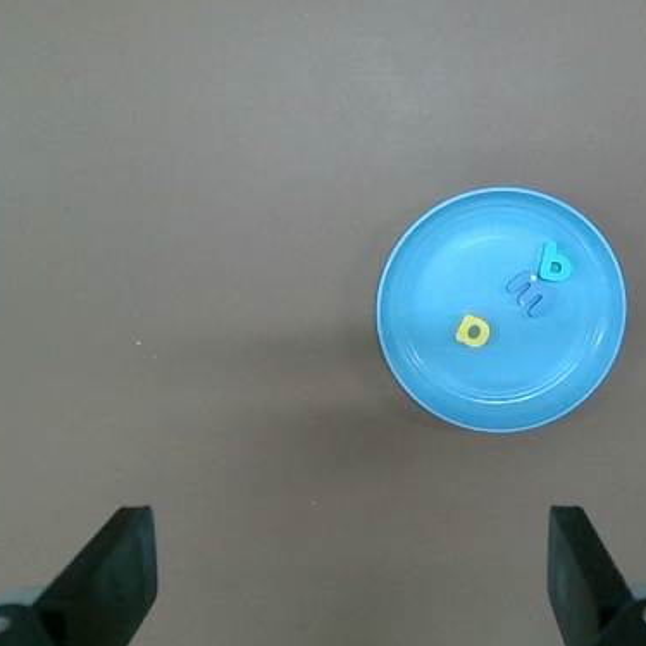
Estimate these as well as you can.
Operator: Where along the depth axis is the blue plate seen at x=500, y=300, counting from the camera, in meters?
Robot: It's 0.543 m away.
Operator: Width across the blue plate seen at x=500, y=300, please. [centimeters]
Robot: About 19.6 cm, judging by the image.
